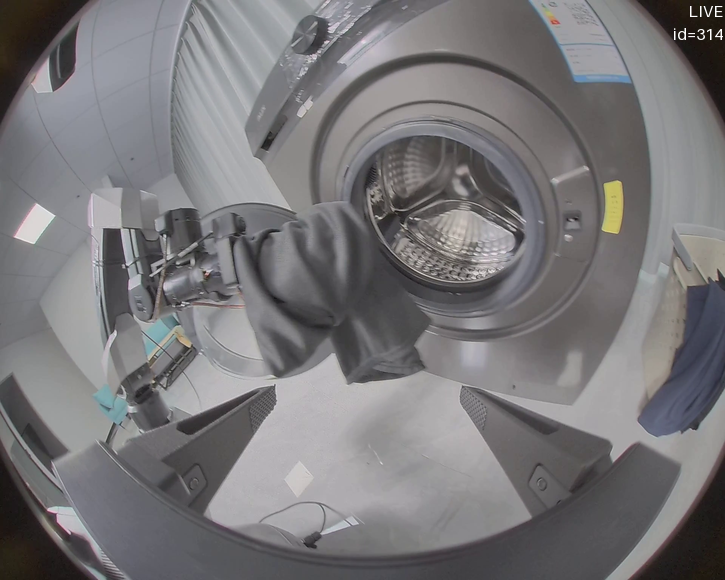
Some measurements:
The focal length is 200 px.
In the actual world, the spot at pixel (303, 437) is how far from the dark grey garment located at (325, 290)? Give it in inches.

Around 27.3 inches.

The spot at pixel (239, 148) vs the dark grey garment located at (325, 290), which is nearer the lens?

It looks like the dark grey garment located at (325, 290) is nearer.

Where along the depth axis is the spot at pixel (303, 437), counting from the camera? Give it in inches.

Approximately 22.8 inches.

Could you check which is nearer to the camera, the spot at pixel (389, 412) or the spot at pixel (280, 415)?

Going with the spot at pixel (389, 412).

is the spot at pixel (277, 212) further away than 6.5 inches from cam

yes

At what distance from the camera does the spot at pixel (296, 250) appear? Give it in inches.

It's roughly 6.1 inches from the lens.

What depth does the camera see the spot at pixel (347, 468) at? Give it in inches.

17.1 inches or so.

